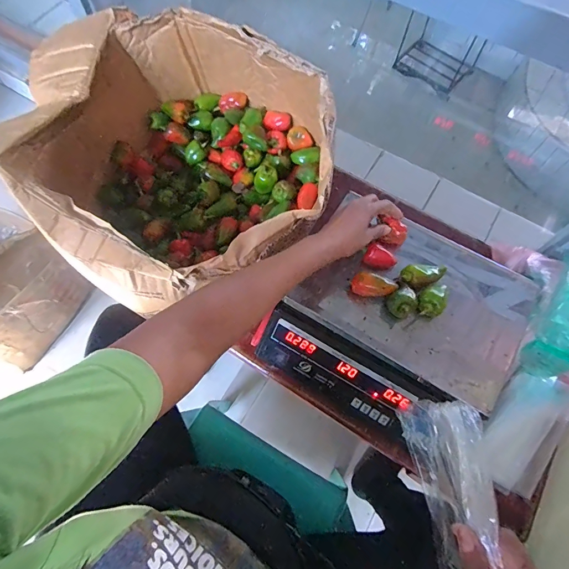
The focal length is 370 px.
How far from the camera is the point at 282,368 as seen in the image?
2.044 feet

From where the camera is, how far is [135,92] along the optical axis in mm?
713

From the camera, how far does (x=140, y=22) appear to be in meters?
0.63

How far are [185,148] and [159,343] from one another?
541mm

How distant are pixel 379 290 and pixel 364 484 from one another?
0.59 m

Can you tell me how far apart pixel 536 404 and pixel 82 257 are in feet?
2.30

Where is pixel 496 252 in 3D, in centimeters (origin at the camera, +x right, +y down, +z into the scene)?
(40.7, -6.2, 71.3)

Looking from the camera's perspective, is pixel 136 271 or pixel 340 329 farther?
pixel 340 329

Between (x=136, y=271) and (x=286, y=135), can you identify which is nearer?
(x=136, y=271)

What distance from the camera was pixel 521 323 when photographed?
0.55m

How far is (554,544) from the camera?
0.49 meters

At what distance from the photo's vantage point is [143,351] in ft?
1.06

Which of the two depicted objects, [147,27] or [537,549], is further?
[147,27]

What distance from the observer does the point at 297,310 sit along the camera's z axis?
571 mm

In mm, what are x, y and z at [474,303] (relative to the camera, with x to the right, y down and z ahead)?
(285, 28, 557)

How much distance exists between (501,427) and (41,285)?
101.5 cm

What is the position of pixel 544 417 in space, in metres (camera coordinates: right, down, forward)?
(0.404, 0.205, 0.575)

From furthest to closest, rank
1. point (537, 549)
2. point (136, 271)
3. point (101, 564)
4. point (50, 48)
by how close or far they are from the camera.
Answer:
point (50, 48) > point (537, 549) > point (136, 271) > point (101, 564)

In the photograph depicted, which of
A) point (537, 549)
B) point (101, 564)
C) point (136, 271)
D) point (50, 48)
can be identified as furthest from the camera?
point (50, 48)

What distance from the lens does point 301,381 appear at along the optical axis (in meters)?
0.61

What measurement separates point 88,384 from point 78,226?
288mm

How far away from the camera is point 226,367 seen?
1.05m

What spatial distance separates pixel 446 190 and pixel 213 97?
2.579 feet
